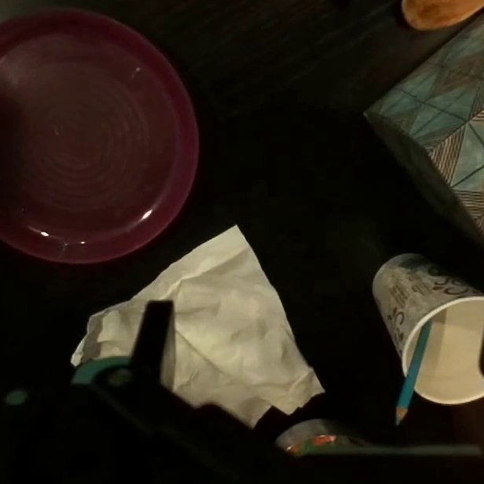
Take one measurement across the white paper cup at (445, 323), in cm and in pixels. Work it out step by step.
Actual size ≈ 12.2 cm
Endpoints: (419, 255), (475, 399)
Size in the image = √((475 - 419)² + (399 - 255)²) = 155 px
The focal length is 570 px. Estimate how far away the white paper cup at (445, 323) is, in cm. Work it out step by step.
Depth = focal length × actual size / size in the image = 570 × 12.2 / 155 = 44.9 cm
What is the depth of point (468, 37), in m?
0.397
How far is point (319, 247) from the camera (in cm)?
48.5
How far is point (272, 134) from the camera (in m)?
0.444
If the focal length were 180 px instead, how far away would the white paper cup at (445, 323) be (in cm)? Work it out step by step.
Depth = focal length × actual size / size in the image = 180 × 12.2 / 155 = 14.2 cm
